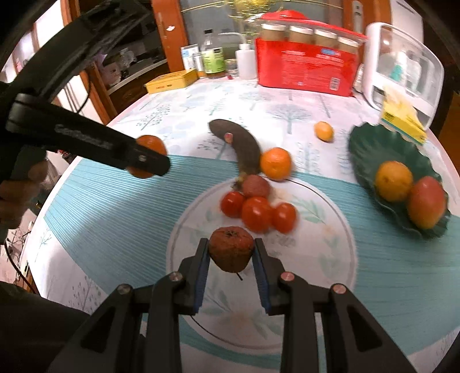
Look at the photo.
Question: Before I pick it up, is the small brown lychee @ (231, 249) wider than 0.51 inches? Reply YES or NO.
Answer: YES.

Question: So which is further, the pink lychee @ (255, 186) or the small brown lychee @ (231, 249)?
Answer: The pink lychee.

Question: Find the distance between the white plate and the camera. (Unit: inches)
Answer: 6 inches.

